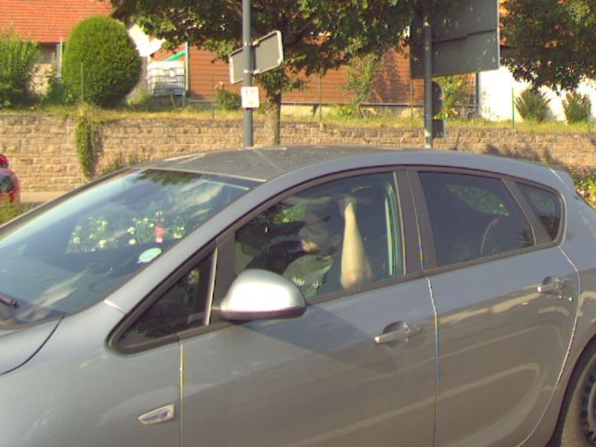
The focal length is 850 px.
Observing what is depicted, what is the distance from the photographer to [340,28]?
44.6 feet

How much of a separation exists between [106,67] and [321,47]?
31.8 feet

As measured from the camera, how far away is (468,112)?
29.0 meters

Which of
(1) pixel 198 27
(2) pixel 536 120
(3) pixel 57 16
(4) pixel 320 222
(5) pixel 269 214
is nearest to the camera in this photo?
(5) pixel 269 214

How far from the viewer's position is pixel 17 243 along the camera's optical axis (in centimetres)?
361

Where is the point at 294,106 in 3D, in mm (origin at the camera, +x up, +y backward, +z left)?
(3617, -27072, 78)

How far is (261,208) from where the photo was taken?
9.38 ft

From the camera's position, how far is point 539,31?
17.6 m

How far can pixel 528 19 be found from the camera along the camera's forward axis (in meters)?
20.2

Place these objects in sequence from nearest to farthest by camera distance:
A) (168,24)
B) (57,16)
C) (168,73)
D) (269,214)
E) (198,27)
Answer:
(269,214), (168,24), (198,27), (168,73), (57,16)

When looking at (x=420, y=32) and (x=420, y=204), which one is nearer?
(x=420, y=204)

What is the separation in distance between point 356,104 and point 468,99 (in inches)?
182

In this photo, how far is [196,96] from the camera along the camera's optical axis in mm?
26059

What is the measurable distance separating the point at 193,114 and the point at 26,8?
789 inches

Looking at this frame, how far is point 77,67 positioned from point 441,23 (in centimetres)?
1127

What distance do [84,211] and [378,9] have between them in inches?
385

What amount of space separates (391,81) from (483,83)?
144 inches

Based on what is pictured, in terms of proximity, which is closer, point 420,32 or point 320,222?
point 320,222

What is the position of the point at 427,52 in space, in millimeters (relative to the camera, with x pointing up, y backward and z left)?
(2967, -14978, -2332)

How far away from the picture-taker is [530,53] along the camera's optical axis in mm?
19388

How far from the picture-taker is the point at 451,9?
44.8 feet

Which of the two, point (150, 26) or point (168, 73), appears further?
point (168, 73)

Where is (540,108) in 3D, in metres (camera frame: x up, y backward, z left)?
(3.91, -29.16, -8.59)
